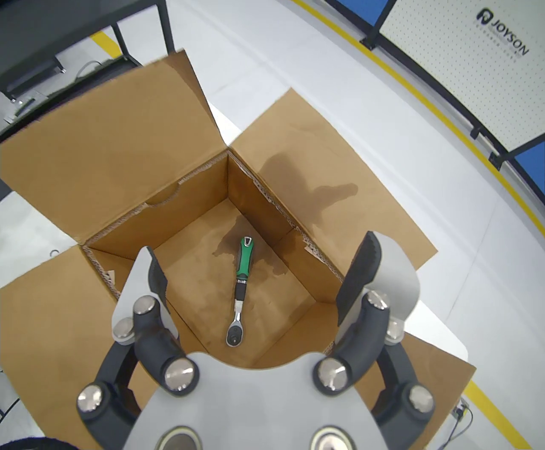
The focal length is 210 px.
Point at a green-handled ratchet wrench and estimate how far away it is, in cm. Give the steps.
Location: (239, 293)
Opposite edges: (233, 346), (249, 236)
Apparent span = √((249 − 233)² + (346 − 236)²) = 111 px
Physical span ≈ 19.5 cm
Distance = focal length × physical span ÷ apparent span = 210 × 19.5 ÷ 111 = 36.9 cm
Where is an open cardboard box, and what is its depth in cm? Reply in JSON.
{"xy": [106, 141], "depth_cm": 21.4}
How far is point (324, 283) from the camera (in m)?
0.327
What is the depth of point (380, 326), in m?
0.066
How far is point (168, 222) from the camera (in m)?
0.345
